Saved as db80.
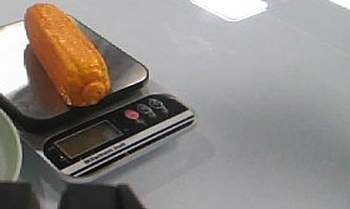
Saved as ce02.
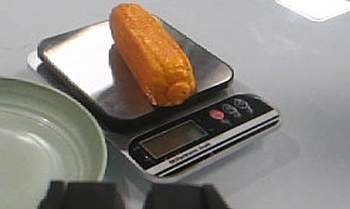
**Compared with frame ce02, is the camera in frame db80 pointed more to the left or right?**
right

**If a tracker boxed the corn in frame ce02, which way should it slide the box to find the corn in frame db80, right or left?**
left

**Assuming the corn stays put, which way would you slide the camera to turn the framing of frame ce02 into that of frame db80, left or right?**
right

